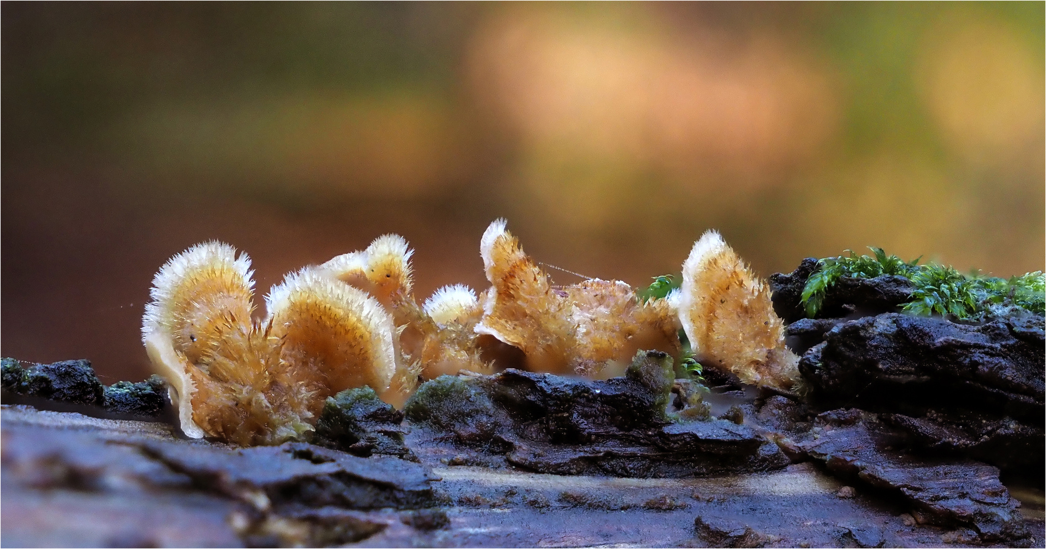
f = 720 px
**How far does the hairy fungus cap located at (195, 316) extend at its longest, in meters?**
0.020m

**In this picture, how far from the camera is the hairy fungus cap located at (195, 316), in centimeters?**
7.6cm

